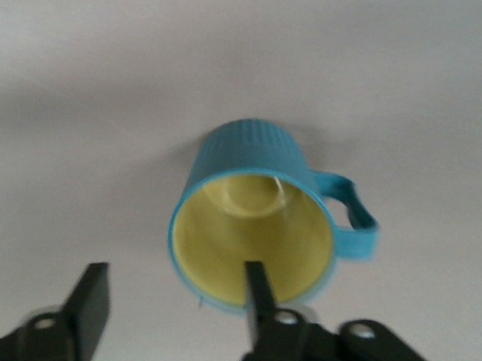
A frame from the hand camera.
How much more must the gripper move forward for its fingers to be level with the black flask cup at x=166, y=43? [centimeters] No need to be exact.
No black flask cup visible.
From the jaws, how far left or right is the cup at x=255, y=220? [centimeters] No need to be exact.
Right: 5 cm.
